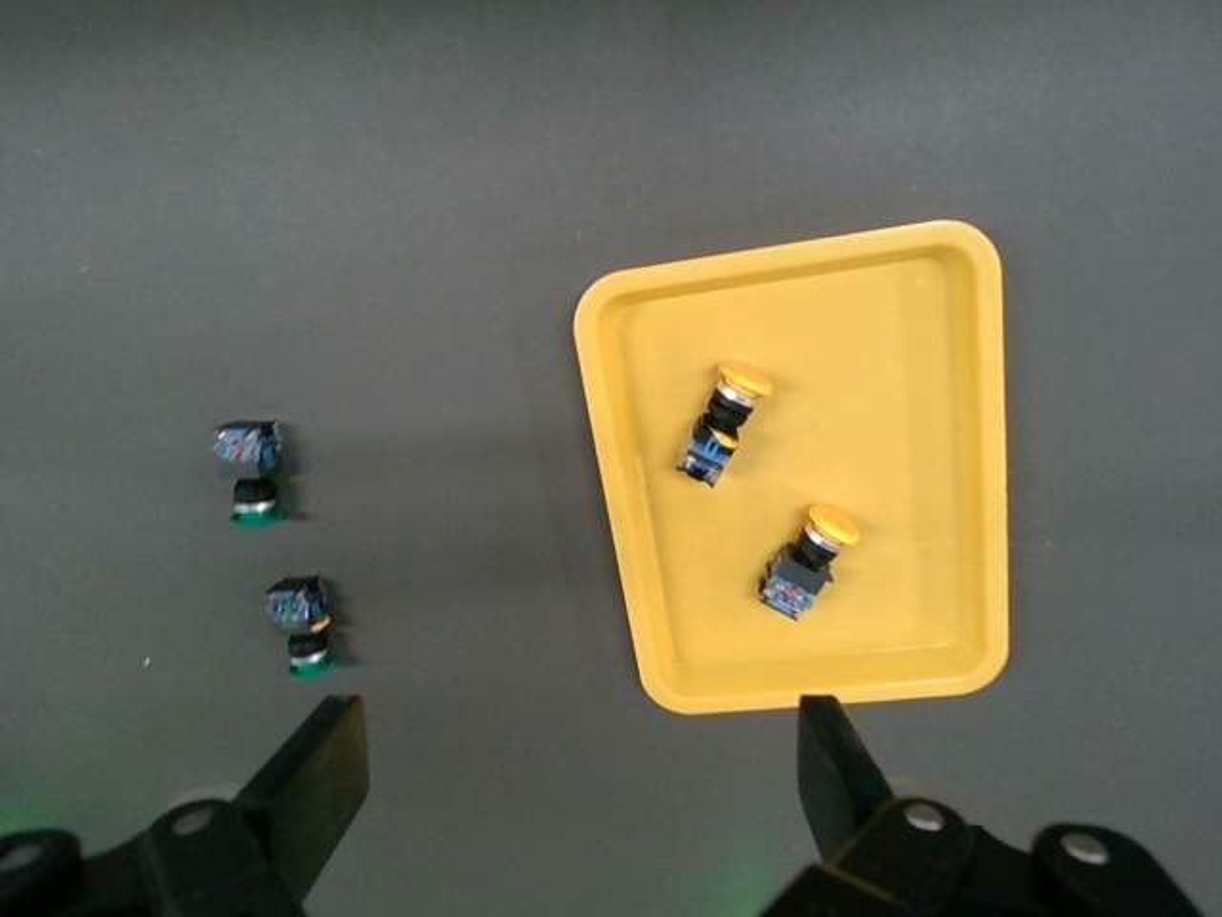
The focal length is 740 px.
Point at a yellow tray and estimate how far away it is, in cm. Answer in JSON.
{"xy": [871, 329], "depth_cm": 48.0}
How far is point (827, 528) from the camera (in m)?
0.494
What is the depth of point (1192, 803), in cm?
56.2
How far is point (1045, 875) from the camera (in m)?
0.094
